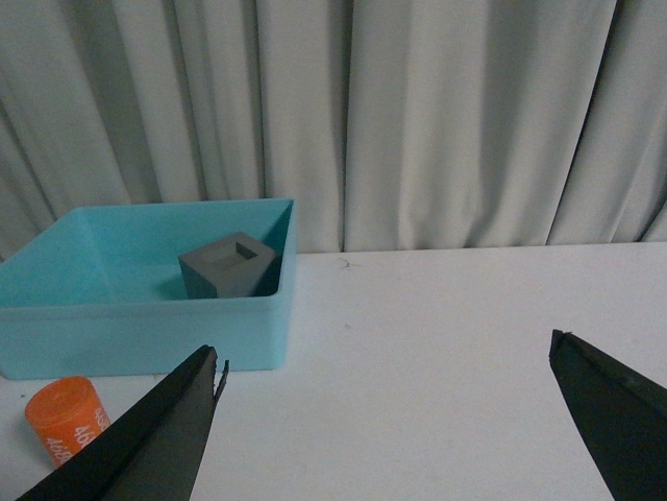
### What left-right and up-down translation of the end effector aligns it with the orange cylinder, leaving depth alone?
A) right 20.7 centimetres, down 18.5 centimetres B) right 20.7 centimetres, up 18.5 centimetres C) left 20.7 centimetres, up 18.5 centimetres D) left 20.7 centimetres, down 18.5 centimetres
D

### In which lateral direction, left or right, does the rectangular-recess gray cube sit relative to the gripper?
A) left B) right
A

